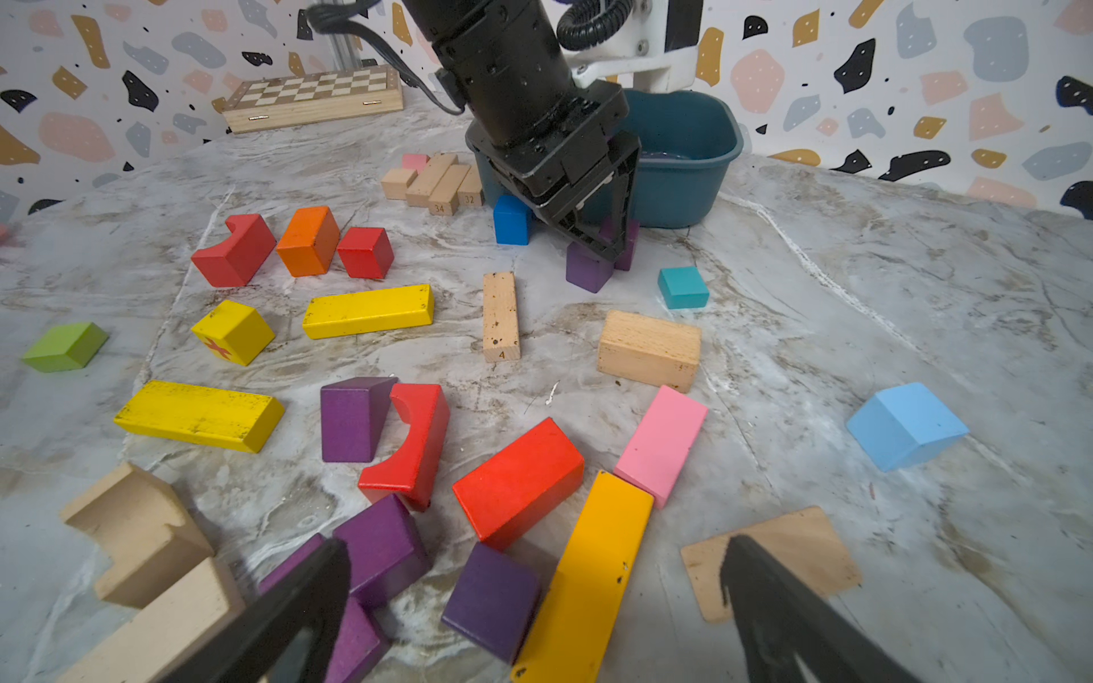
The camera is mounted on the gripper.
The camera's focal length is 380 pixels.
Operator: Is the sign of range_to(the light blue cube at (905, 425)) minus range_to(the teal cube at (681, 283)) positive or negative?
Robot: negative
Operator: In the picture, if the purple cube at (491, 603) slid a little to the right, would the sideways gap between the purple cube at (491, 603) and the light blue cube at (905, 425) widen?
Robot: no
Operator: Which way should the camera turn, left or right, for the light blue cube at (905, 425) to still be visible after whatever is at the centre of the current view has left the frame?
Robot: right
Operator: Which sits closer to the frame's left border: the purple cube at (491, 603) or the teal cube at (681, 283)?
Robot: the purple cube
Operator: In 'the teal cube at (681, 283) is ___ the camera than the light blue cube at (905, 425)', which phrase, farther from or closer to, would make the sentence right?
Robot: farther from
Operator: With a gradient filter shading the upper part of the frame, which of the light blue cube at (905, 425) or the purple cube at (491, 603) receives heavier shading?
Robot: the light blue cube
